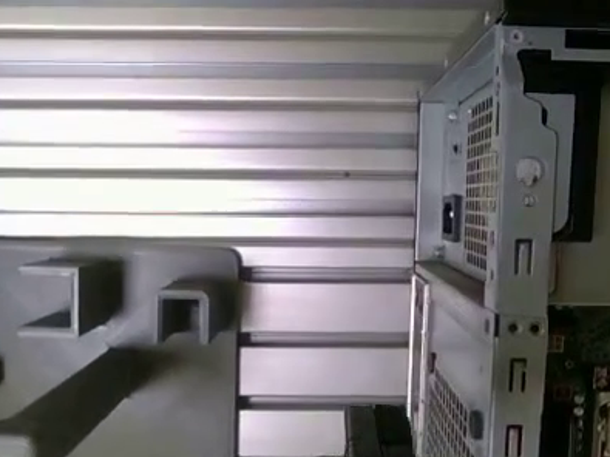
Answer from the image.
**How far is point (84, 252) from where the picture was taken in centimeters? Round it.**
36cm.

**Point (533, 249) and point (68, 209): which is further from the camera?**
Point (68, 209).

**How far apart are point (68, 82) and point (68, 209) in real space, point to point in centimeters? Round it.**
7cm.

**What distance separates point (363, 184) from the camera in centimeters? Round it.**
36cm.

